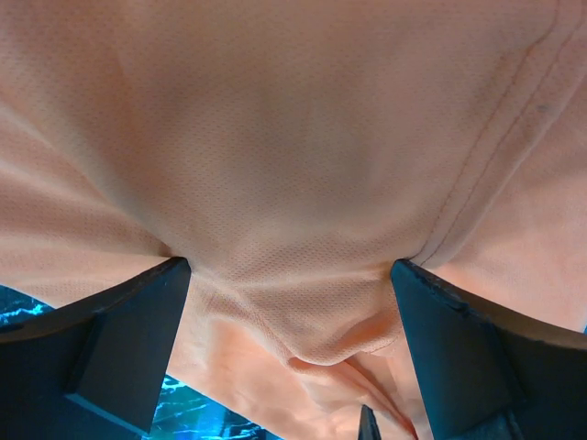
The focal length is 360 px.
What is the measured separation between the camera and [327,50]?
9.1cm

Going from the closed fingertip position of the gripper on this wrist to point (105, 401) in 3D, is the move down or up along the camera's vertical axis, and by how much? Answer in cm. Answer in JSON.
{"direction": "down", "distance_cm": 2.5}

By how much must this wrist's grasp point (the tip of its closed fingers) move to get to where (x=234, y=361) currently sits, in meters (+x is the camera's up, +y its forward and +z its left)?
(-0.068, 0.076, 0.036)

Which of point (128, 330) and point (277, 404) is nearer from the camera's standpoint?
point (128, 330)

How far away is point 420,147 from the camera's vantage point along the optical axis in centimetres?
11.2

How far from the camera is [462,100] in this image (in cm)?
10.3

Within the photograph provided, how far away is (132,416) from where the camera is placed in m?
0.10

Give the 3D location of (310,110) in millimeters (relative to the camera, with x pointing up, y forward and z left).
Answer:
(32, 102, -4)

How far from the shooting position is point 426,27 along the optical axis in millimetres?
89

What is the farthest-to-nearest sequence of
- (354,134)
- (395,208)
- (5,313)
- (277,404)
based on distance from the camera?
(277,404)
(5,313)
(395,208)
(354,134)

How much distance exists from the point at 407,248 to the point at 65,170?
0.13 metres

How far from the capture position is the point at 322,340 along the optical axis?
0.17m

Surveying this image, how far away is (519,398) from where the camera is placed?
6.8cm

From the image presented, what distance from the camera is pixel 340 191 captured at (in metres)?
0.12

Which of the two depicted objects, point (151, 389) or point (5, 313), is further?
point (5, 313)

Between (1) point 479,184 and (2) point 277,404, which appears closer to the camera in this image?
(1) point 479,184

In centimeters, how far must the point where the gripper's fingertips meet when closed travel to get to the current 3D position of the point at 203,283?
4.0

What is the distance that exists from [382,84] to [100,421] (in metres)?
0.11

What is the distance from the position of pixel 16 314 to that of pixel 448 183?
0.698ft

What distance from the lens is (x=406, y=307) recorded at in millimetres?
136

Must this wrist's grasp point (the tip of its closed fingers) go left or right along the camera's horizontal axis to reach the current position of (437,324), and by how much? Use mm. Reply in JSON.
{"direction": "right", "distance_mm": 45}

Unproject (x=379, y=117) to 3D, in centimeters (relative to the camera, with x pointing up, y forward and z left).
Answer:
(3.1, 10.4, -2.5)

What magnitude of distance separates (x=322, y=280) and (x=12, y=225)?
121mm

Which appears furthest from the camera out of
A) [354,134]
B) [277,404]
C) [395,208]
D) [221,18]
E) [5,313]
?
[277,404]

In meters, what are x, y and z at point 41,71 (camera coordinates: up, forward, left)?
(0.039, 0.091, 0.065)

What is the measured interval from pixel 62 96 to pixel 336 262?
0.337 ft
